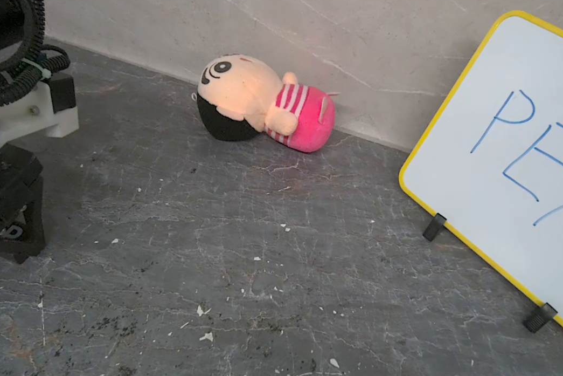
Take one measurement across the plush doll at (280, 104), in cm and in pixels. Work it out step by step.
Actual span ≈ 16.9 cm
Opposite edges: (196, 92), (335, 112)
Span in pixels = sqrt((335 - 196)^2 + (112 - 92)^2) = 140 px
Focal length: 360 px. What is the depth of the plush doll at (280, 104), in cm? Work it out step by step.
Distance from the camera = focal length * actual span / span in pixels = 360 * 16.9 / 140 = 43.5 cm
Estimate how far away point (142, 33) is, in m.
0.55
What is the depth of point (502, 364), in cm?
34.3
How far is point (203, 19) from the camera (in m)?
0.52
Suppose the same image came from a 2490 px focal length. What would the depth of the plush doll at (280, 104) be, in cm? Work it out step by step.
Distance from the camera = focal length * actual span / span in pixels = 2490 * 16.9 / 140 = 300.6 cm
